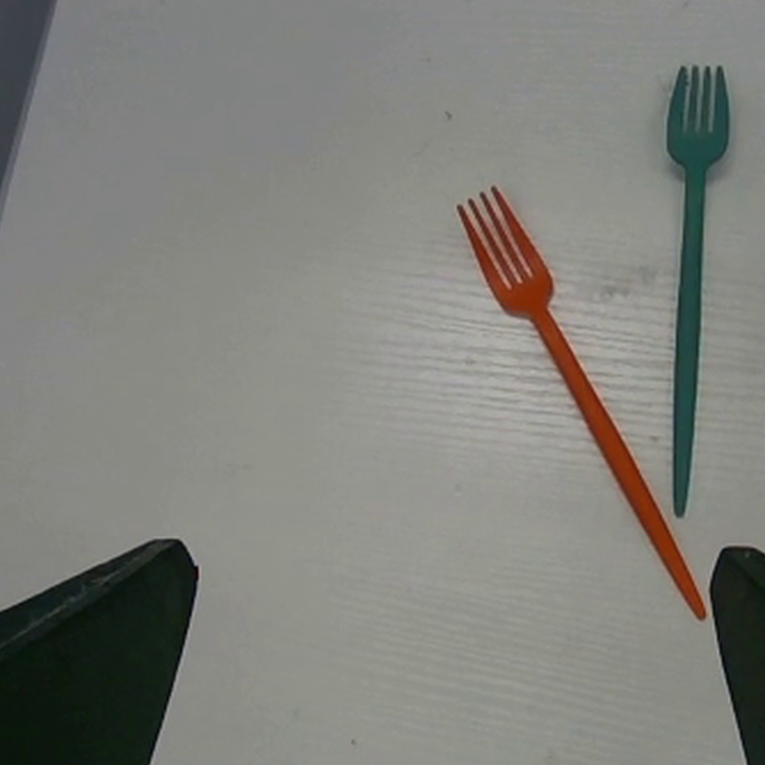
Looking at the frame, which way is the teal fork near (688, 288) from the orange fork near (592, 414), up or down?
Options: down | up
up
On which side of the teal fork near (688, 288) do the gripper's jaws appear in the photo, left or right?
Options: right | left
left
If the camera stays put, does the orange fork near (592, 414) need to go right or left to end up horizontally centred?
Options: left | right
left
